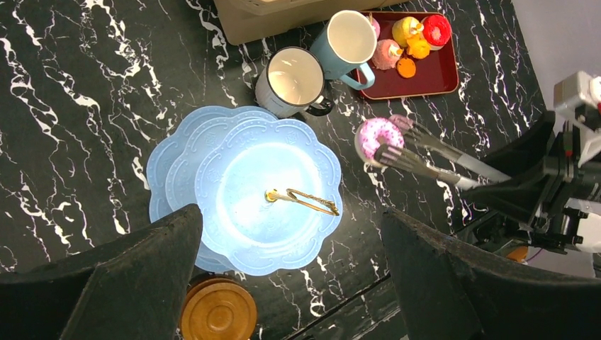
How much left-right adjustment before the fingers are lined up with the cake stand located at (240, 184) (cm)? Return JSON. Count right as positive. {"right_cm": -5.0}
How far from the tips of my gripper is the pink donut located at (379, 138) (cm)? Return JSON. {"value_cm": 28.7}
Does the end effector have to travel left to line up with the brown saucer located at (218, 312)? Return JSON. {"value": true}
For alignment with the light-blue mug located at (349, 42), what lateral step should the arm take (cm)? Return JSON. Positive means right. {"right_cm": 8.3}
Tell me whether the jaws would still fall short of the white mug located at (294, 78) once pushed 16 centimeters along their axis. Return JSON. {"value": true}
